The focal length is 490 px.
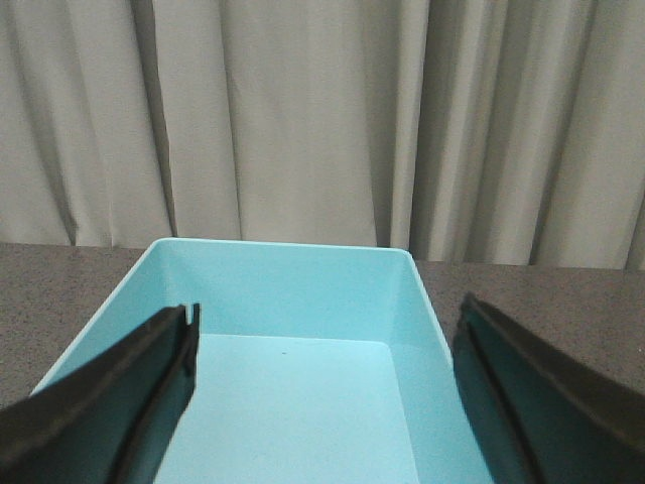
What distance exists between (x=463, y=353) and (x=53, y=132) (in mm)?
655

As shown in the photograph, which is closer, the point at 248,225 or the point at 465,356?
the point at 465,356

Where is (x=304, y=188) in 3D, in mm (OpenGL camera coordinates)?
(-25, 42, -663)

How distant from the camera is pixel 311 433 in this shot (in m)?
0.385

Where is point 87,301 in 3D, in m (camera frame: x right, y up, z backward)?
(-0.263, -0.091, -0.553)

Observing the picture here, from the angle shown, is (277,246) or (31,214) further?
(31,214)

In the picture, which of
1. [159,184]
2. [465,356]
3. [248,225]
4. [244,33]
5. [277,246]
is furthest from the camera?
[248,225]

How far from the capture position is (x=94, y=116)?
0.604 metres

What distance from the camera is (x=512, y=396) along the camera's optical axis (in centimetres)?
8.7

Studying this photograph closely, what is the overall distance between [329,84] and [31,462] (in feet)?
1.924

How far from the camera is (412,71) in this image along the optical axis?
1.992 feet

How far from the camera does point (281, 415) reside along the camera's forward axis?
1.313ft

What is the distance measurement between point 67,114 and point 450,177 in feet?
1.638

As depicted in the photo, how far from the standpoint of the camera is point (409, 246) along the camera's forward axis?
0.732 metres

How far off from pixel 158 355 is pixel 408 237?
24.93 inches

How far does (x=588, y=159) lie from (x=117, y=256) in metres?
0.636

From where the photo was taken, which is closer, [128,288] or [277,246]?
[128,288]

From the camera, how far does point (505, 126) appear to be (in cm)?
66.6

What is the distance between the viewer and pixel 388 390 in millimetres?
435

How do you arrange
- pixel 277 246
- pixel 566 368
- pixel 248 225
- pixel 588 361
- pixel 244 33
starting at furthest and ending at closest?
pixel 248 225 → pixel 244 33 → pixel 588 361 → pixel 277 246 → pixel 566 368

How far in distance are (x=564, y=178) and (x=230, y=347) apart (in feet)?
1.657

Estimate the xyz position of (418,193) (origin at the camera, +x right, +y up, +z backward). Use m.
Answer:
(0.135, 0.038, -0.700)

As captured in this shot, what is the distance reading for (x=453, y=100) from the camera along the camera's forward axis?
64.0cm
